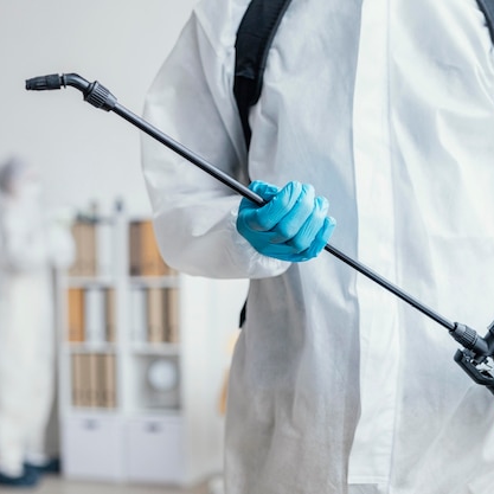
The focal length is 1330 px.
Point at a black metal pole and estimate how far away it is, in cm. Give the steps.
Location: (211, 169)
Opposite edges: (33, 77), (453, 326)
Size in pixels = √((453 - 33)² + (326 - 77)²) = 488 px
Actual size ≈ 67.7 cm
Distance = focal length · actual size / size in pixels = 1330 · 67.7 / 488 = 184.5 cm
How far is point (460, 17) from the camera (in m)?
2.242
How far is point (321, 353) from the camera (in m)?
2.184
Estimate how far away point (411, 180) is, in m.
2.197
